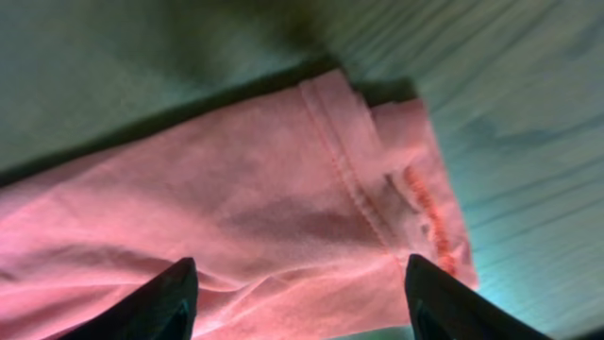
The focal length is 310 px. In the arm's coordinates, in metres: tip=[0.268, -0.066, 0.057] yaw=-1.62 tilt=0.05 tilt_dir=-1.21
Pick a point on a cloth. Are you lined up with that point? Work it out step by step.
Cloth: pixel (288, 189)
Where the gripper would land: (294, 189)
Gap right in the image: about -0.003 m
Gap up in the image: about 0.000 m
Image right, in the arm's axes = (cos(yaw), sin(yaw)) = (cos(-1.62), sin(-1.62)) = (-0.049, -0.999)
Image up, in the arm's axes = (-sin(yaw), cos(yaw)) = (0.999, -0.049)
Move = gap right * image right + gap up * image up = -0.003 * (-0.049, -0.999) + 0.000 * (0.999, -0.049) = (0.000, 0.003) m
New position = tip + move = (0.268, -0.066) + (0.000, 0.003) = (0.268, -0.063) m
Length of the move = sqrt(0.000^2 + 0.003^2) = 0.003 m
Lined up (within 0.02 m)? 0.003 < 0.02, so yes
